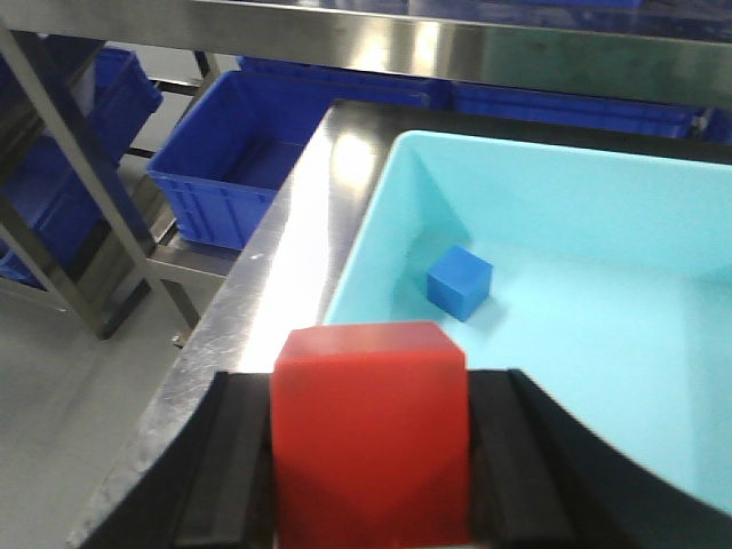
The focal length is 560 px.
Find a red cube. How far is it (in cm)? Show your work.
Location: (373, 446)
Edge pixels: (272, 438), (469, 433)
Apparent size = √((469 - 272)² + (438 - 433)²) = 197 px
Real size ≈ 3.4 cm
Depth = focal length × real size / apparent size = 560 × 3.4 / 197 = 9.7 cm
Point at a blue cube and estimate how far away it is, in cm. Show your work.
Location: (460, 281)
Edge pixels: (441, 309), (476, 257)
Apparent size = √((476 - 441)² + (309 - 257)²) = 63 px
Real size ≈ 4.6 cm
Depth = focal length × real size / apparent size = 560 × 4.6 / 63 = 40.9 cm
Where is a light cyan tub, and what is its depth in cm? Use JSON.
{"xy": [378, 216], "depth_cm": 37.1}
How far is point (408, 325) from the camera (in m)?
0.117
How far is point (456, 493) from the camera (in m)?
0.098
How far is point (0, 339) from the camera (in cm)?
142.3
